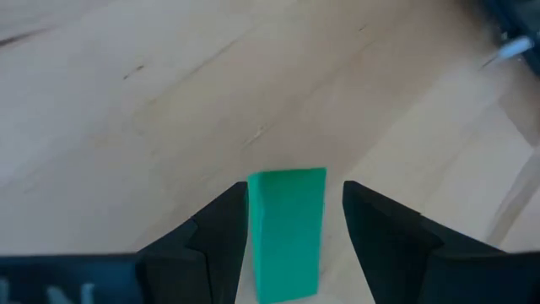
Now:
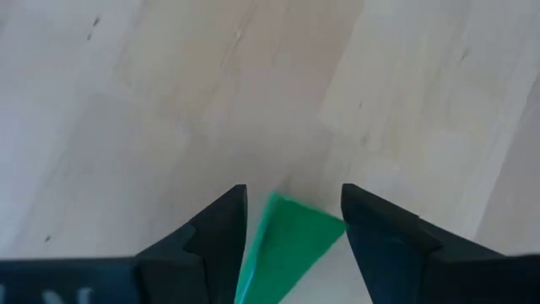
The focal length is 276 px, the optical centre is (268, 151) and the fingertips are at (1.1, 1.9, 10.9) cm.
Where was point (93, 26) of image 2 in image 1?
[136, 70]
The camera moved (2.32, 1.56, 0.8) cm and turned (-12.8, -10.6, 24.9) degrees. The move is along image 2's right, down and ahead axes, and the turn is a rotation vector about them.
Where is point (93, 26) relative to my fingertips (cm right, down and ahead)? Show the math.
In image 1: (136, 70)
Lens distortion: small
Without the rotation = (136, 70) rotated by (12.8, 10.6, -24.9) degrees = (153, 63)
Disparity in x = 153 - 93 = 60 px
Pixels from centre = 153 - 268 = -115 px
Depth = (focal length * move right - pixels from centre * move ahead) / disparity = (276 * 2.32 - (-115) * 0.8) / 60 = (640.32 - (-92)) / 60 = 732.32 / 60 = 12.2 cm
Right of the camera ≈ -7.9 cm
Down from the camera ≈ -5.6 cm
From the fingertips = (right, down, depth) - fingertips = (-7.9, -5.6, 12.2) - (1.1, 1.9, 10.9) = (-9.0, -7.5, 1.3) cm
Between the fingers? no
